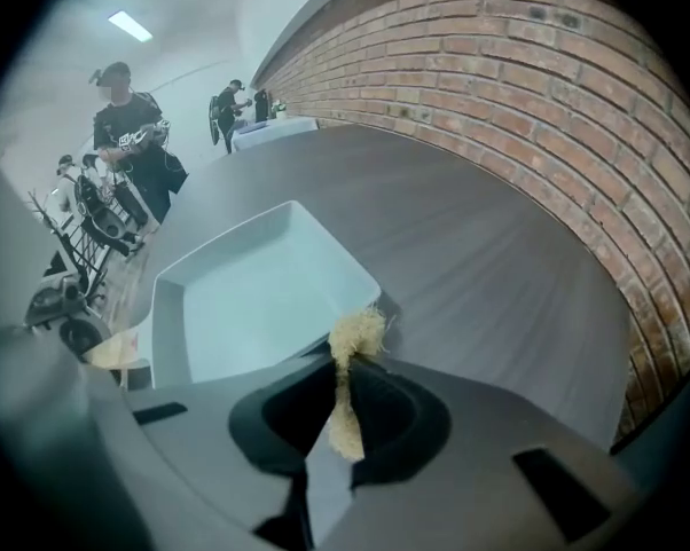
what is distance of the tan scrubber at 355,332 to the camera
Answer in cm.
10.8 centimetres.
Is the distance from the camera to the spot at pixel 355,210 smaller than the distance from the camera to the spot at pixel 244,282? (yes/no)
No.
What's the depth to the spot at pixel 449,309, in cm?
15.0 centimetres.
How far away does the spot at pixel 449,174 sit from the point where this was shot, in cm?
31.5 centimetres.
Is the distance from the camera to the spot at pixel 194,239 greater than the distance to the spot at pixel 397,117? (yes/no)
No.
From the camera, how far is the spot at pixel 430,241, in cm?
20.0 centimetres.
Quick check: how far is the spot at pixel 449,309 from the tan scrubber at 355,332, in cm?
10.2 centimetres.
